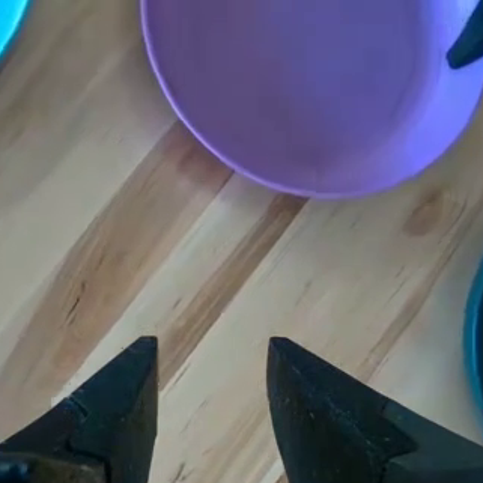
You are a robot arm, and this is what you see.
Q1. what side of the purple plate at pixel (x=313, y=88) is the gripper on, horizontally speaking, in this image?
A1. Left.

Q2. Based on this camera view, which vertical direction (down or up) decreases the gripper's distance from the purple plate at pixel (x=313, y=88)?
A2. Up.

